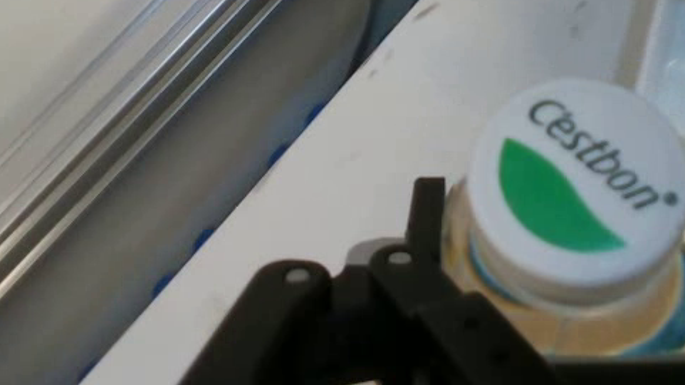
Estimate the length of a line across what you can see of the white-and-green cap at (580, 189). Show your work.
Real size ≈ 4.0 cm
Endpoints: (551, 298), (609, 85)
Size in pixels = √((609 - 551)² + (298 - 85)²) = 221 px
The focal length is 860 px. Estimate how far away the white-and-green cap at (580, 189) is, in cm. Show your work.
Depth = focal length · real size / size in pixels = 860 · 4.0 / 221 = 15.6 cm
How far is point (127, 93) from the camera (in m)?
0.607
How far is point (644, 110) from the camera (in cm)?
15.1
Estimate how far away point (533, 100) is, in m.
0.156
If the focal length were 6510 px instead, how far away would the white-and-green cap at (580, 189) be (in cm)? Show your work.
Depth = focal length · real size / size in pixels = 6510 · 4.0 / 221 = 117.8 cm
